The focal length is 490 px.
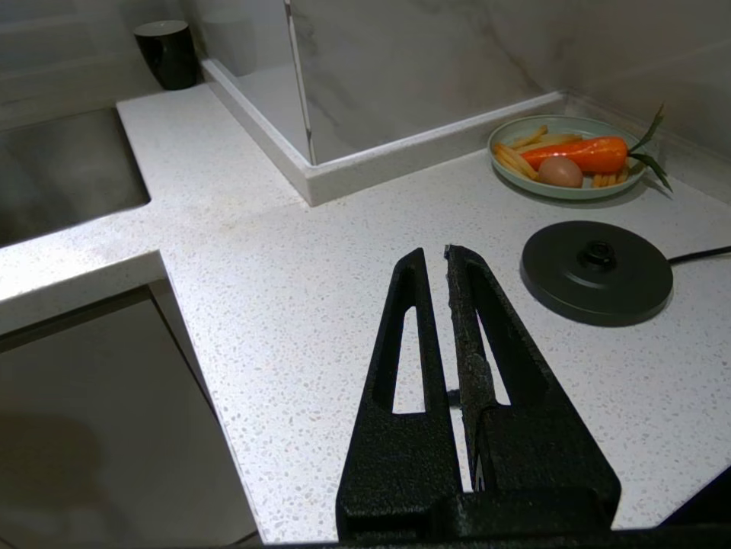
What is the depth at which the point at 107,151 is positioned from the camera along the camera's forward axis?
0.935 metres

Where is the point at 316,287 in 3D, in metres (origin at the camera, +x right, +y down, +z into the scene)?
(-0.046, 0.012, 0.483)

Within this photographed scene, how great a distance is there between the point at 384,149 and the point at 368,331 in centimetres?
26.0

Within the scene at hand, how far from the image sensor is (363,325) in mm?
441

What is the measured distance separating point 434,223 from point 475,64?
0.217m

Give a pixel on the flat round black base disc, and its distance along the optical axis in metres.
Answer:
(595,272), 0.438 metres

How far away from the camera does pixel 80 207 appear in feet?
3.188

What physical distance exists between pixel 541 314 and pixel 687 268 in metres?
0.161

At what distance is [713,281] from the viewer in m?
0.435

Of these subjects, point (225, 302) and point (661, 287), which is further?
point (225, 302)

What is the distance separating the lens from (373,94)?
1.827 ft

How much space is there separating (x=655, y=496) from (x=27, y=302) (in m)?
0.582

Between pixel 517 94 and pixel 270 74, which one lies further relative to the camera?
pixel 517 94

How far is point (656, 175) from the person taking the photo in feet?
1.866

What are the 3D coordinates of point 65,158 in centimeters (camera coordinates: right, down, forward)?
(-52.4, -20.4, 91.3)

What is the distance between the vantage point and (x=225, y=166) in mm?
680

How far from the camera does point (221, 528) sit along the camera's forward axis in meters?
0.925

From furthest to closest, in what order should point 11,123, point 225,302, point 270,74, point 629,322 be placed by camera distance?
point 11,123, point 270,74, point 225,302, point 629,322
